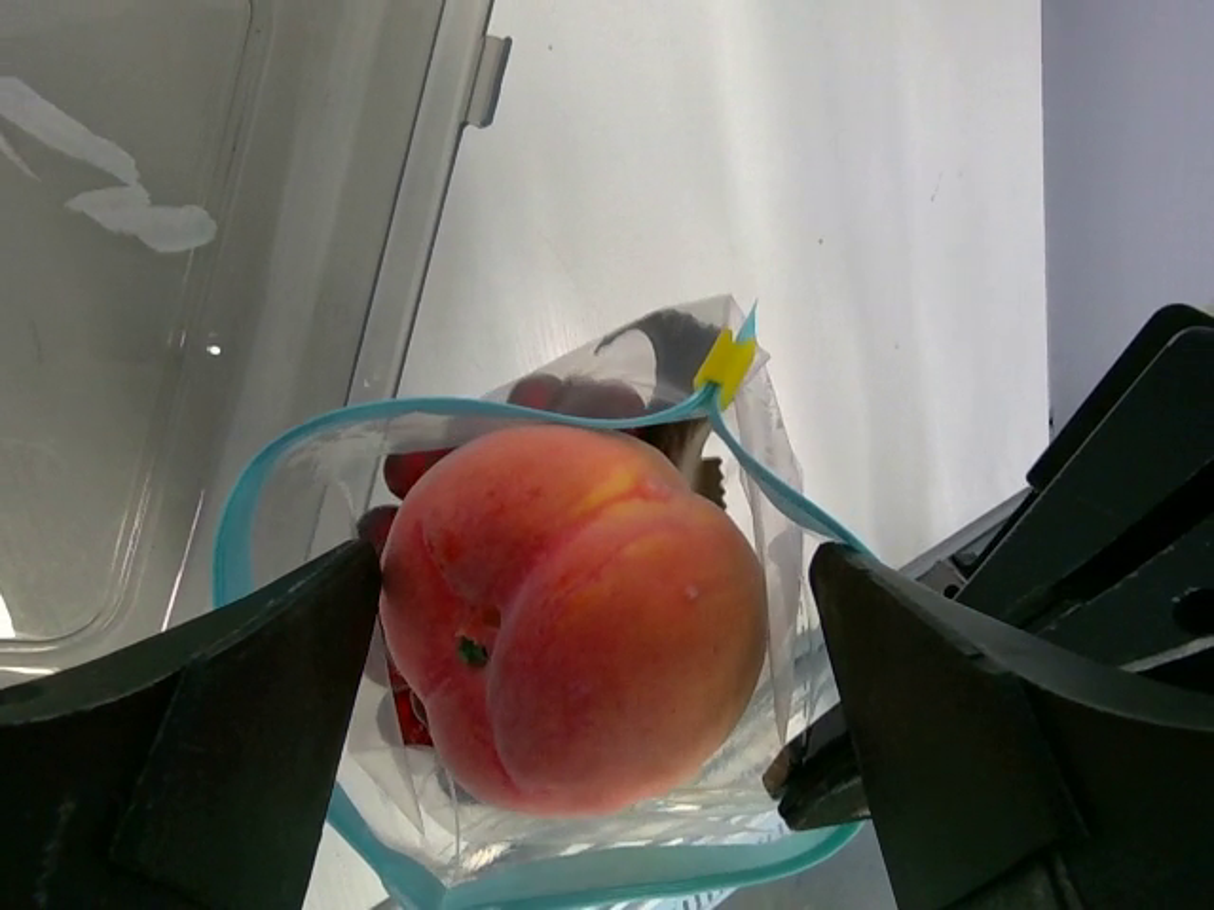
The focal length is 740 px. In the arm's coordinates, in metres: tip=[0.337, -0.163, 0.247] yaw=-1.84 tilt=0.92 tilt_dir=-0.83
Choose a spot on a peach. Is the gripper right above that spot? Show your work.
Peach: at (575, 615)
Going straight down, the gripper lands at: (600, 557)
Error right in the picture ≈ -0.019 m
Error up in the picture ≈ -0.003 m
Picture right, in the arm's axes = (cos(yaw), sin(yaw)) = (cos(-1.84), sin(-1.84)) = (-0.266, -0.964)
Picture up, in the arm's axes = (-sin(yaw), cos(yaw)) = (0.964, -0.266)
Move = error right * picture right + error up * picture up = -0.019 * (-0.266, -0.964) + (-0.003) * (0.964, -0.266) = (0.002, 0.019) m
Goal = tip + move = (0.337, -0.163) + (0.002, 0.019) = (0.339, -0.144) m
Length of the move = sqrt(0.002^2 + 0.019^2) = 0.019 m
Lined up (within 0.02 m)? 0.019 < 0.02, so yes
